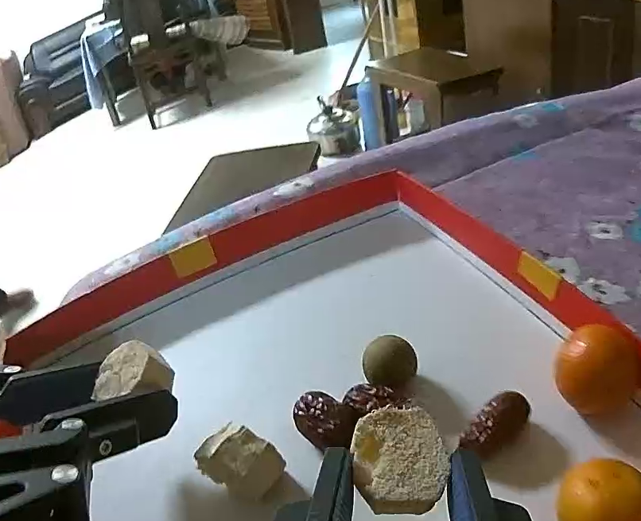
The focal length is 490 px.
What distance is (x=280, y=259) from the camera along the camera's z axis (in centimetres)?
28.6

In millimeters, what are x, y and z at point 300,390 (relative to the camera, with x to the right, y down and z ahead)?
(-9, 56, 206)

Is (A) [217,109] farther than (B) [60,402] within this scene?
Yes

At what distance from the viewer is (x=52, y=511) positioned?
0.089 metres

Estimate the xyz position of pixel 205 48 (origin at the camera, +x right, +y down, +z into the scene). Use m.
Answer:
(-0.822, -1.479, 3.117)

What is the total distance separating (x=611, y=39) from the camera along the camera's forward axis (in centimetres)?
117.1

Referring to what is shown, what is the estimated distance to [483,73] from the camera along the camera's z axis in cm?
129.7

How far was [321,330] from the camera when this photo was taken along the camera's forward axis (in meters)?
0.234

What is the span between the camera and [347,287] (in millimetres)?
257

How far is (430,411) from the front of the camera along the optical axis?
0.184 meters

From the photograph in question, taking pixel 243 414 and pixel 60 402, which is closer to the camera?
pixel 60 402

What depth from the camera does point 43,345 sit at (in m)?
0.250

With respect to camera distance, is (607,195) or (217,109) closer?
(607,195)

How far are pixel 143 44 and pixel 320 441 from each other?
10.070 feet

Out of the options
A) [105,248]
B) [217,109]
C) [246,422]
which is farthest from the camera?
[217,109]

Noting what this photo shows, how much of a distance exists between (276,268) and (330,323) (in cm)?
5.9

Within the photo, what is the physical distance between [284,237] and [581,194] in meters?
0.199

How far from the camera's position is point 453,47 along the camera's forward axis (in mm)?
2002

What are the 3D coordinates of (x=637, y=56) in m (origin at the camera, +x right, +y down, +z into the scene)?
(0.898, -0.659, 1.152)

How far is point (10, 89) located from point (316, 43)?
2570 mm

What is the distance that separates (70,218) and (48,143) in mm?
1734

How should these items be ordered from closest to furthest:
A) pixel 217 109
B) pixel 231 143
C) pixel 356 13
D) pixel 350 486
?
1. pixel 350 486
2. pixel 231 143
3. pixel 217 109
4. pixel 356 13

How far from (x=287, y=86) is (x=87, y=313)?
2909 mm
